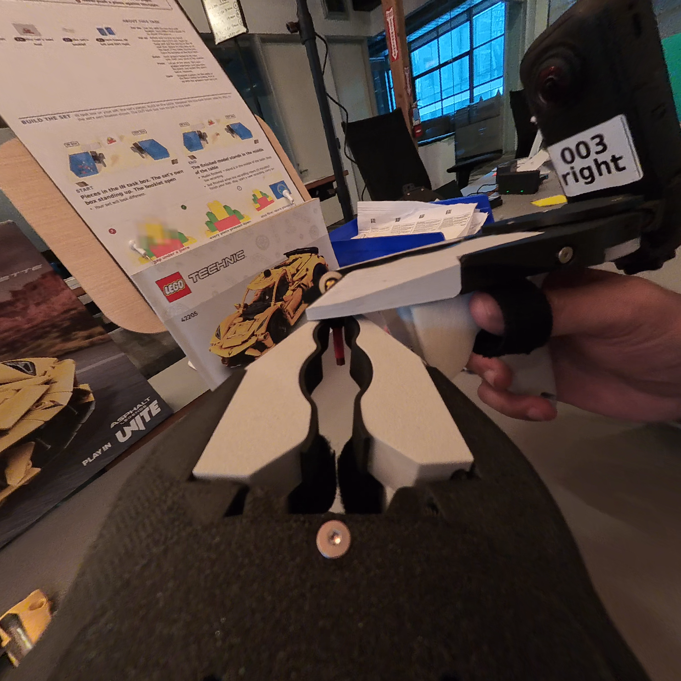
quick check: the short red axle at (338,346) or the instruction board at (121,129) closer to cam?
short red axle
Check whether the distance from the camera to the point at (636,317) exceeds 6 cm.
Yes.
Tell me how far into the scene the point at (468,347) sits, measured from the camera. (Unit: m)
0.134
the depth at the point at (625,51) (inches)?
4.4
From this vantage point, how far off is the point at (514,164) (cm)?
104.5
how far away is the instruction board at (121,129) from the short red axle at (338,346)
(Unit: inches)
16.5
